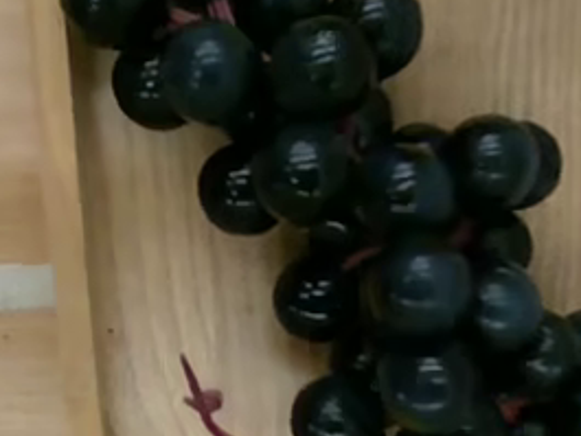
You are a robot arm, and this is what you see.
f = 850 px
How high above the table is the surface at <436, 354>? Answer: 6.1cm.
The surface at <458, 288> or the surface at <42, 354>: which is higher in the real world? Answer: The surface at <458, 288>.
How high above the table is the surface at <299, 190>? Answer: 4.8cm.
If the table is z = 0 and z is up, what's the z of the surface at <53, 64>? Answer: 2.2cm.
